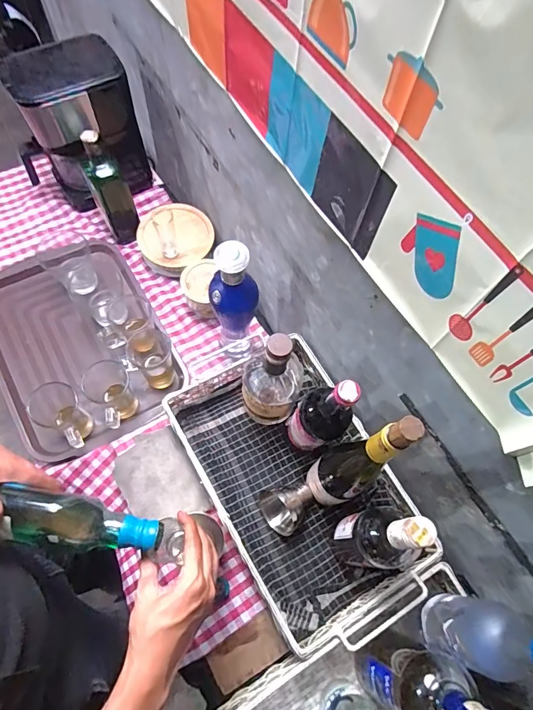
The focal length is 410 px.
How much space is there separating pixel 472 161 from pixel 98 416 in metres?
0.685

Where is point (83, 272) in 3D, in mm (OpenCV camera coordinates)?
(-362, -161, 822)

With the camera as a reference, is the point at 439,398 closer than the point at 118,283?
Yes

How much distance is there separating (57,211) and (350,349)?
73.7 centimetres

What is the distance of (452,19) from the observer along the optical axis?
0.870 ft

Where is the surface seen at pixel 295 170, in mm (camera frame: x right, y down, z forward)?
(35, -221, 506)

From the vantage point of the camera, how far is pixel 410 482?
0.592 m

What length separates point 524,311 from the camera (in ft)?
1.011

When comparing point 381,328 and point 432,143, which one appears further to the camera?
point 381,328

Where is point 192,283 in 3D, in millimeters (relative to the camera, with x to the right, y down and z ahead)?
(-142, -135, 792)

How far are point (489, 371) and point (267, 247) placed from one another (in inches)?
16.68

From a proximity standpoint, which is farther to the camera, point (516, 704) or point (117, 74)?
point (117, 74)

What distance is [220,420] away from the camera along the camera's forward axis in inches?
27.45

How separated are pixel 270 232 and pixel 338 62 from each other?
0.955 feet

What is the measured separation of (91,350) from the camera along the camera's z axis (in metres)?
0.752

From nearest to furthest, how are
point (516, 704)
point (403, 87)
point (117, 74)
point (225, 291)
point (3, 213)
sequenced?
point (403, 87) → point (516, 704) → point (225, 291) → point (117, 74) → point (3, 213)

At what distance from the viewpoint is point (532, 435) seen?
344mm

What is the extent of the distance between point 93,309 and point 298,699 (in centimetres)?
72.5

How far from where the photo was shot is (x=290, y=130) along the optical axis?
48.1 centimetres

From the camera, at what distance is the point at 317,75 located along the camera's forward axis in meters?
0.403

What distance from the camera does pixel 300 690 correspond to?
0.544 metres

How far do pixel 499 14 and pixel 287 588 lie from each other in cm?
65.5

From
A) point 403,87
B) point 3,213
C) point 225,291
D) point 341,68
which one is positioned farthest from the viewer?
point 3,213
